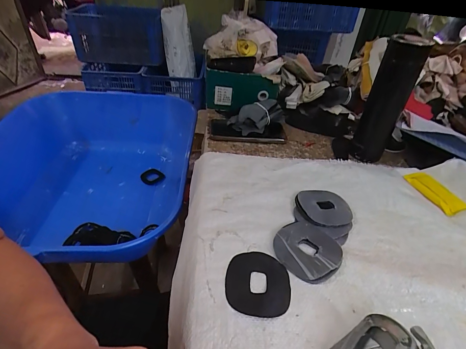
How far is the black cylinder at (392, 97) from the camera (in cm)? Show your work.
Edges: (414, 36), (357, 159)
Actual size ~ 25.4 cm
Apparent size = sqrt((414 - 357)**2 + (159 - 36)**2) = 136 px
Focal length ~ 280 px
Distance = focal length * actual size / apparent size = 280 * 25.4 / 136 = 52.3 cm
